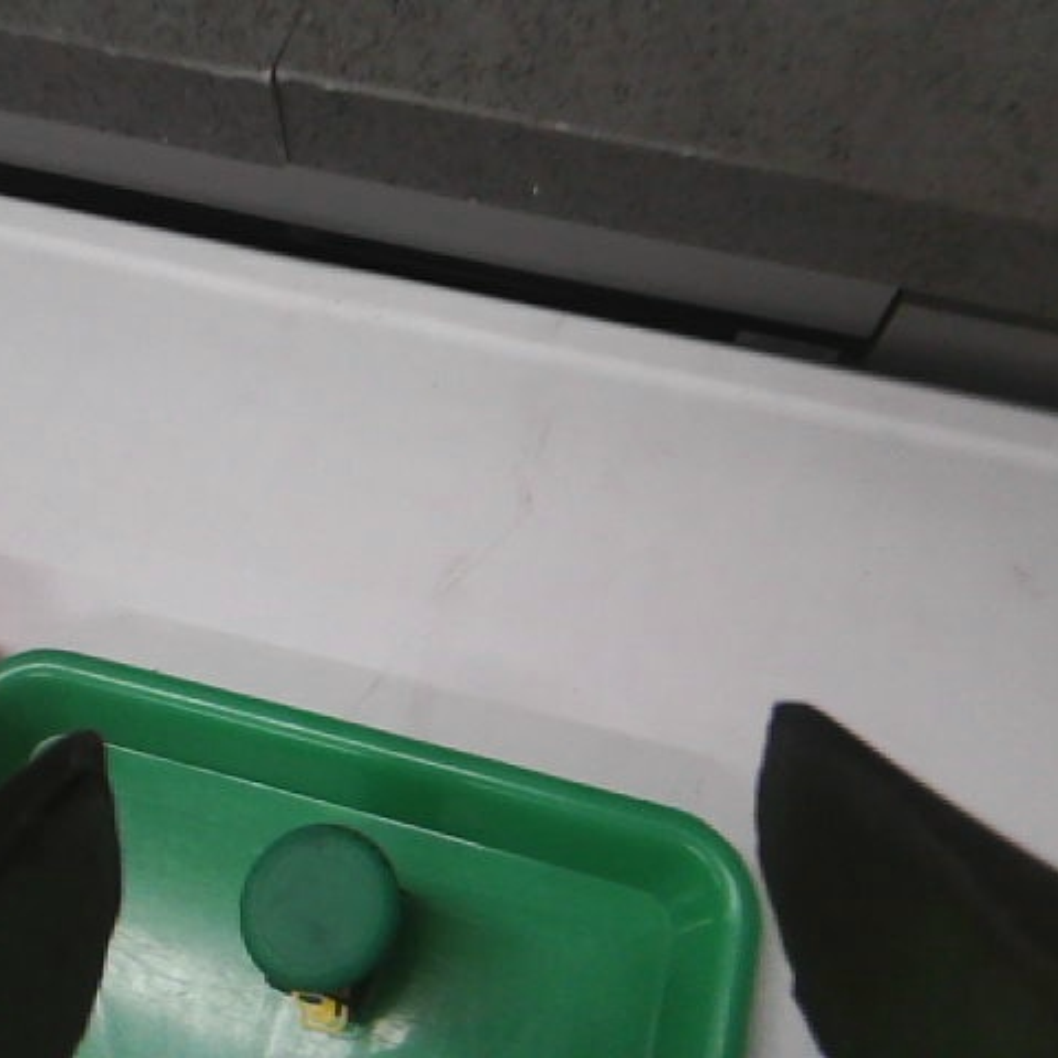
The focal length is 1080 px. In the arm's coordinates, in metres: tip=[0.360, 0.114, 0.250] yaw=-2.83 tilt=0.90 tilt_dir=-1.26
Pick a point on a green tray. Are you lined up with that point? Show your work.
Green tray: at (580, 924)
Where the gripper would land if lowered vertically: (455, 1029)
Gap right in the picture ≈ 0.038 m
Gap up in the picture ≈ 0.028 m
Picture right, in the arm's axes = (cos(yaw), sin(yaw)) = (cos(-2.83), sin(-2.83)) = (-0.952, -0.307)
Picture up, in the arm's axes = (-sin(yaw), cos(yaw)) = (0.307, -0.952)
Move = gap right × picture right + gap up × picture up = 0.038 × (-0.952, -0.307) + 0.028 × (0.307, -0.952) = (-0.028, -0.038) m
Target = tip + move = (0.360, 0.114) + (-0.028, -0.038) = (0.332, 0.076) m
Length of the move = √((-0.028)² + (-0.038)²) = 0.047 m
Lined up (within 0.02 m)? 0.047 ≥ 0.02, so no
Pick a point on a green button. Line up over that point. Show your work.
Green button: at (322, 902)
Where the gripper would land if lowered vertically: (455, 1029)
Gap right in the picture ≈ -0.031 m
Gap up in the picture ≈ 0.021 m
Picture right, in the arm's axes = (cos(yaw), sin(yaw)) = (cos(-2.83), sin(-2.83)) = (-0.952, -0.307)
Picture up, in the arm's axes = (-sin(yaw), cos(yaw)) = (0.307, -0.952)
Move = gap right × picture right + gap up × picture up = -0.031 × (-0.952, -0.307) + 0.021 × (0.307, -0.952) = (0.036, -0.010) m
Target = tip + move = (0.360, 0.114) + (0.036, -0.010) = (0.396, 0.104) m
Length of the move = √(0.036² + (-0.010)²) = 0.037 m
Lined up before moving (within 0.02 m)? 0.037 ≥ 0.02, so no
